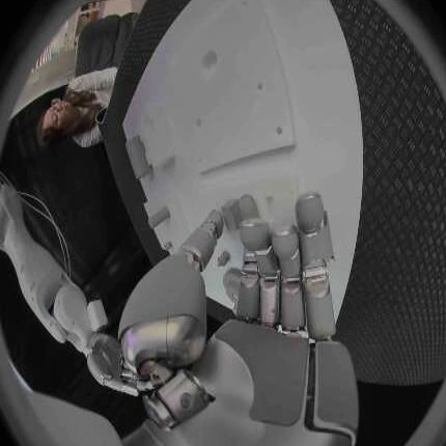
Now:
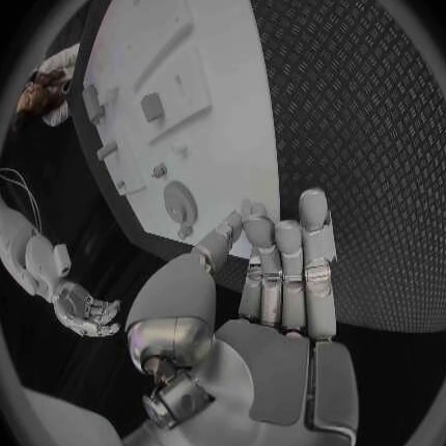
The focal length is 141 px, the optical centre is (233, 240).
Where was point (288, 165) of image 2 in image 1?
[352, 289]
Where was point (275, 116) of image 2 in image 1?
[353, 257]
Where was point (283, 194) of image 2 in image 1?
[342, 305]
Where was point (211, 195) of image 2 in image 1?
hidden
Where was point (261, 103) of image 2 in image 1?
[347, 248]
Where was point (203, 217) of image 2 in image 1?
hidden
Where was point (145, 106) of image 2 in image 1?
[227, 214]
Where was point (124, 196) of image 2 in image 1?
[164, 248]
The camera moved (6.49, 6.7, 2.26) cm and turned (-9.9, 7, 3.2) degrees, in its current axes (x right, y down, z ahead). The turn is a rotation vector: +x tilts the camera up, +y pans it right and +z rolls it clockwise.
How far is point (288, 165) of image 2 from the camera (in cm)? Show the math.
In image 1: (352, 289)
Lens distortion: too large to triangulate
Depth by eye ≈ 11.1 cm
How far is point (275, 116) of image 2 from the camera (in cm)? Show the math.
In image 1: (353, 257)
Lens distortion: too large to triangulate
Depth by eye ≈ 9.3 cm
